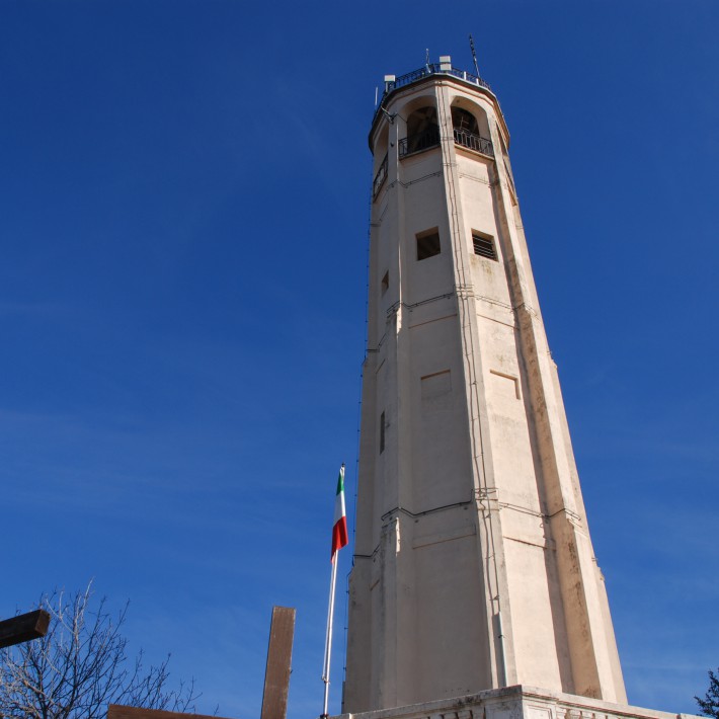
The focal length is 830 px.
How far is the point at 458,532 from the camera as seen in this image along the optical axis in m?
22.3

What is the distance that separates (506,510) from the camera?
22688 millimetres

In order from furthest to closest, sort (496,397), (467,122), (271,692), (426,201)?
(467,122) → (426,201) → (496,397) → (271,692)

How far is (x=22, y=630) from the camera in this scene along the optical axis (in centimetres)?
1195

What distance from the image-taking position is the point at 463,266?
2848 cm

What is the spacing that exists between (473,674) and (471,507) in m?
4.44

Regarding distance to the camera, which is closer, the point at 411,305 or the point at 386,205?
the point at 411,305

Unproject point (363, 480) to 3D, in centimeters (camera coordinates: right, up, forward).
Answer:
(12, -396, 2717)

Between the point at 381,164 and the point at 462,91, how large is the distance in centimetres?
478

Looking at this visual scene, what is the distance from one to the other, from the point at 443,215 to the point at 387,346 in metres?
6.16

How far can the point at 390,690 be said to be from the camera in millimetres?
19766

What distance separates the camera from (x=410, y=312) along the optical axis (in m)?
28.5

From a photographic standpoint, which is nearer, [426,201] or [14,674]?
[14,674]

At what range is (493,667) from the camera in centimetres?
1905

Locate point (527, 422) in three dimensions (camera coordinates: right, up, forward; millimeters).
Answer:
(5153, -1946, 25531)

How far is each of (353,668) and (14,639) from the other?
12639 mm

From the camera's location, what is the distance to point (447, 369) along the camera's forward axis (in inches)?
1031

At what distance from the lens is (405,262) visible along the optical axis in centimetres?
3025

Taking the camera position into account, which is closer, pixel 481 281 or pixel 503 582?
pixel 503 582

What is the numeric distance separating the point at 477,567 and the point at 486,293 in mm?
10593

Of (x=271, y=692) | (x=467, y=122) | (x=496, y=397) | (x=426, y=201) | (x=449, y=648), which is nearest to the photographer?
(x=271, y=692)

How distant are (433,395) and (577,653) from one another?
875cm

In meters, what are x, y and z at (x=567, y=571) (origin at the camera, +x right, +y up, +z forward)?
(5.52, -5.62, 22.02)
